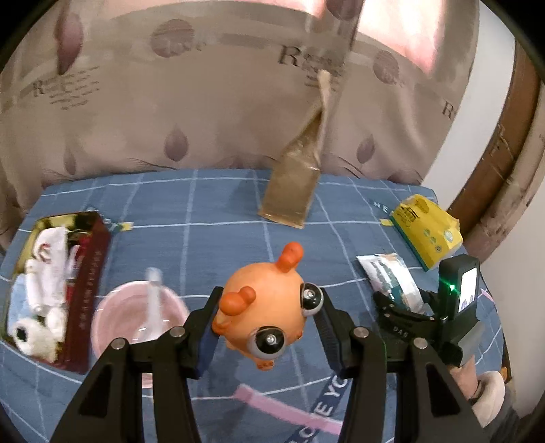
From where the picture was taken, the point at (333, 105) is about 13.7 inches away.
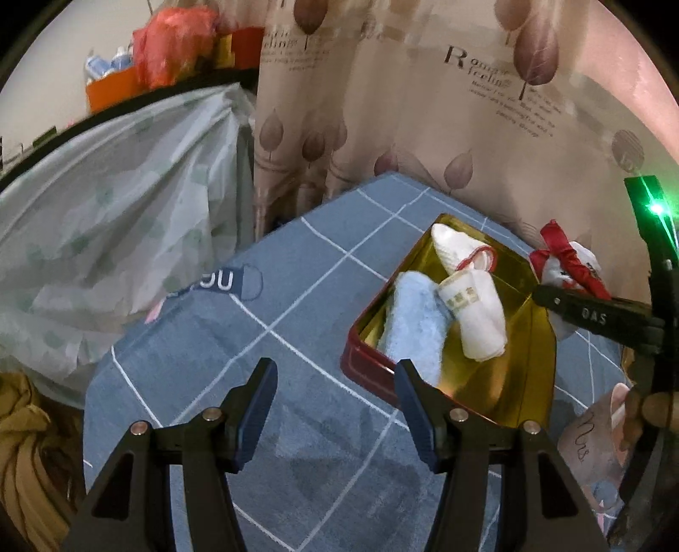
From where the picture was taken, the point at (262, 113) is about 15.8 inches away.
